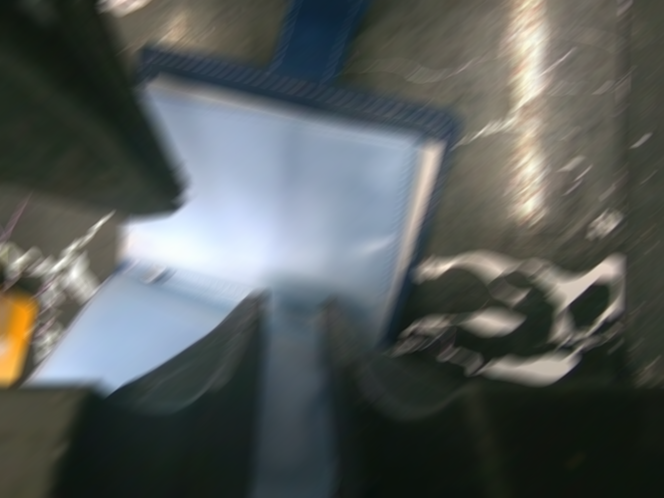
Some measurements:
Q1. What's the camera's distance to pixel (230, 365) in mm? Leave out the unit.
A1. 86

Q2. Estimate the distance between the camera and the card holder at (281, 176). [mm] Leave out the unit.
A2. 137

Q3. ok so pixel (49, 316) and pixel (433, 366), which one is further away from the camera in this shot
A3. pixel (49, 316)

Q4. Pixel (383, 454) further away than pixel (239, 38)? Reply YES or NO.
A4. NO

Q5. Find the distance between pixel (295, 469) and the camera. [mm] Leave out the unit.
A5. 135

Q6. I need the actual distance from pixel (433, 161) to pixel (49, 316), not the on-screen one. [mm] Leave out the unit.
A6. 164

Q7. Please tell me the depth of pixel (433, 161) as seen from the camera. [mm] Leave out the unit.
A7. 132

